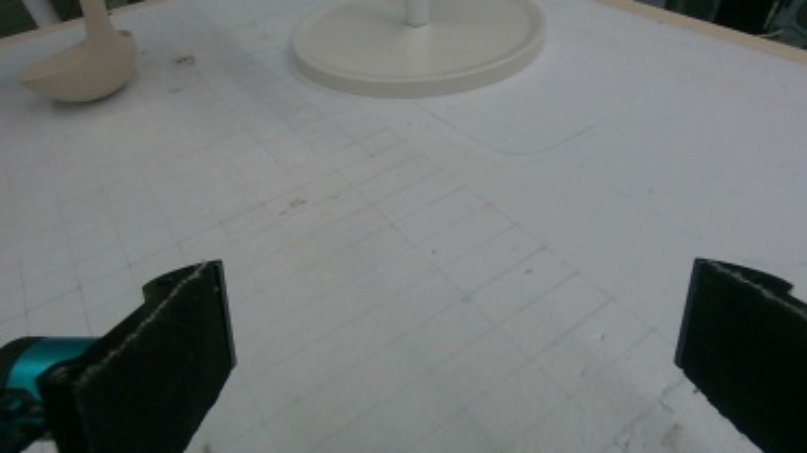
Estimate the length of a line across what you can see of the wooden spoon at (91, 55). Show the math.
Real size: about 7.1 cm
Opposite edges: (54, 99), (115, 29)
Apparent size = sqrt((115 - 54)^2 + (99 - 29)^2) = 93 px
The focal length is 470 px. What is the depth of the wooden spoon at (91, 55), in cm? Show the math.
Depth = focal length * real size / apparent size = 470 * 7.1 / 93 = 35.9 cm
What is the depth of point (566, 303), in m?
0.20
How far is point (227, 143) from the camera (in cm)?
30.4
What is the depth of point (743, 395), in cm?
7.8
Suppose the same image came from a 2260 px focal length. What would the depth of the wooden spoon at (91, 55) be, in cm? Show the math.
Depth = focal length * real size / apparent size = 2260 * 7.1 / 93 = 172.5 cm
